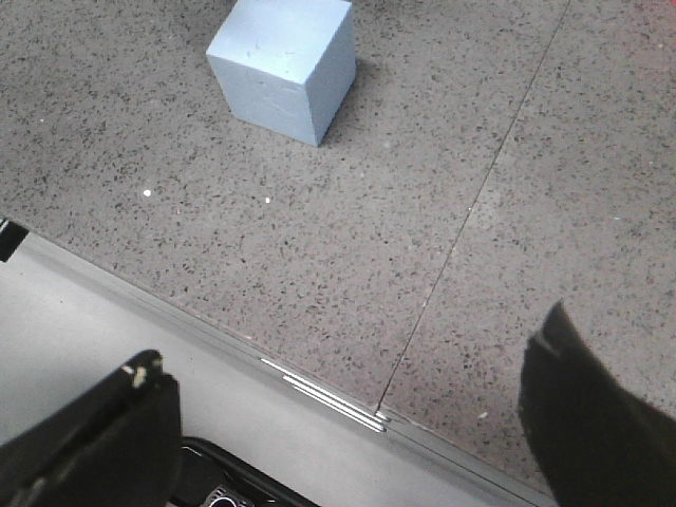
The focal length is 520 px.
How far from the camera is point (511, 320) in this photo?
27.0 centimetres

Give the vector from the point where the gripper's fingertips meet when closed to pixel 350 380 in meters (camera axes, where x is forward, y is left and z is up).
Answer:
(0.147, -0.005, -0.039)

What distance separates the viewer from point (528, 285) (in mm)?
277

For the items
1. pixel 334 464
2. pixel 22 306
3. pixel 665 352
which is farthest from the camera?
pixel 22 306

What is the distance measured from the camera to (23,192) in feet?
1.046

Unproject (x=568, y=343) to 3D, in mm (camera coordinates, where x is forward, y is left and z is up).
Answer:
(265, -118, -52)

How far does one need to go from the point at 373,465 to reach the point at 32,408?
0.748 m

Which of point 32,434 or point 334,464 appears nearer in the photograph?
point 32,434

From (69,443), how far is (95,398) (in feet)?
0.044

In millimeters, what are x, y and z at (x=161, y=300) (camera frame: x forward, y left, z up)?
(288, 96, -33)

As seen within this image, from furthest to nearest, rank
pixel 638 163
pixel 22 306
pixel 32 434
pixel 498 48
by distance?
pixel 22 306 → pixel 498 48 → pixel 638 163 → pixel 32 434

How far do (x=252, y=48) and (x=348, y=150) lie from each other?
80mm

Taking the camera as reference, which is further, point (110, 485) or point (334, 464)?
point (334, 464)

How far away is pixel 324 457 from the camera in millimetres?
1070

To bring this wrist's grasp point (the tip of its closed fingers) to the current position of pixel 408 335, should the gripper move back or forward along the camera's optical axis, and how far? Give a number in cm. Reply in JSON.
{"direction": "forward", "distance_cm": 15.4}

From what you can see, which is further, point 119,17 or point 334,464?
point 334,464

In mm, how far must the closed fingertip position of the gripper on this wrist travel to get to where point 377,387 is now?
152

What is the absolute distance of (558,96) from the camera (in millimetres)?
321

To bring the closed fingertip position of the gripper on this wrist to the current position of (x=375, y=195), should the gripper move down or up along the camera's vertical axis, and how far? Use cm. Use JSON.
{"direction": "up", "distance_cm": 5.8}

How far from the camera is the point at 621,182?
0.296m

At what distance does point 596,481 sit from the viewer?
86 millimetres

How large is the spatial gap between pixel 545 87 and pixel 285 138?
0.537ft

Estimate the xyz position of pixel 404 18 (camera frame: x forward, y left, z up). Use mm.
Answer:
(352, -47, 150)

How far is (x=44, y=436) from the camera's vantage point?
79 mm

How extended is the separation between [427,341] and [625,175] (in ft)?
0.492

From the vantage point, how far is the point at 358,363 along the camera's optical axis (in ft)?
0.875

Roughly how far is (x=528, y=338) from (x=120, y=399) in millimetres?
223
